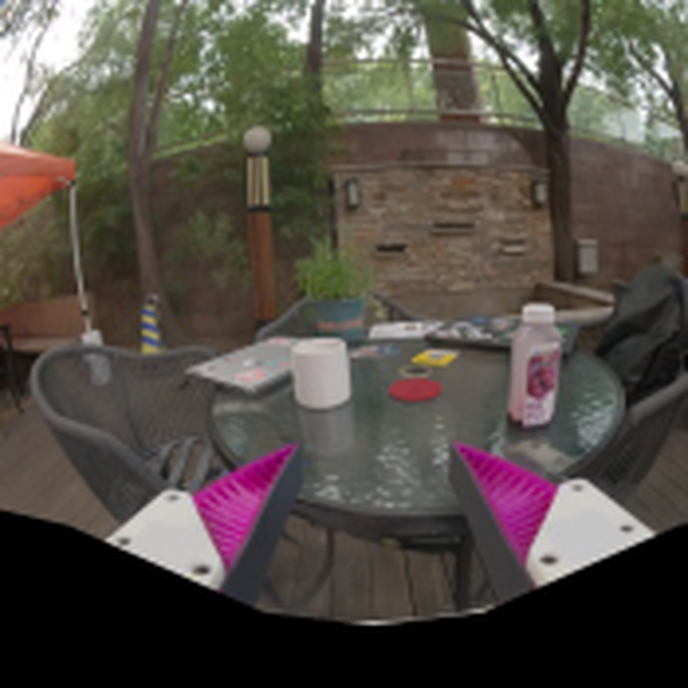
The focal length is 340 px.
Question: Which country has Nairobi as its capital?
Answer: Nairobi is the capital of Kenya.

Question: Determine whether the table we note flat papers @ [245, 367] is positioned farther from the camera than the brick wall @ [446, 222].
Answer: no

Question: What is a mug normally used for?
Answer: A mug is normally used for drinking hot beverages such as coffee or tea.

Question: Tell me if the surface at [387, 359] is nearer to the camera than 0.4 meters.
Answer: no

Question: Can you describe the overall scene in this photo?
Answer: This is an outdoor patio with a table and dark chairs on a wooden deck, surrounded by trees and a wall. Several items are sitting on the table, including drink containers and a potted plant. Two gripper fingers reach in from the bottom of the view.

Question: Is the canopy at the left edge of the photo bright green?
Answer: No, the canopy at the left is orange-red.

